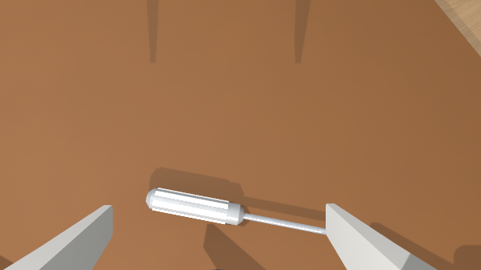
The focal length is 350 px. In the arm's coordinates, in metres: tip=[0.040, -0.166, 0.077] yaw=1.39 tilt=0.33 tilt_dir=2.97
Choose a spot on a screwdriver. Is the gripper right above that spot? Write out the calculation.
Screwdriver: at (211, 210)
Where the gripper would land: (220, 213)
Error right in the image ≈ -0.005 m
Error up in the image ≈ 0.002 m
Image right, in the arm's axes = (cos(yaw), sin(yaw)) = (cos(1.39), sin(1.39)) = (0.180, 0.984)
Image up, in the arm's axes = (-sin(yaw), cos(yaw)) = (-0.984, 0.180)
Move = error right · image right + error up · image up = -0.005 · (0.180, 0.984) + 0.002 · (-0.984, 0.180) = (-0.003, -0.005) m
Goal = tip + move = (0.040, -0.166) + (-0.003, -0.005) = (0.037, -0.171) m
Length of the move = √((-0.003)² + (-0.005)²) = 0.006 m
Lined up (within 0.02 m)? 0.006 < 0.02, so yes
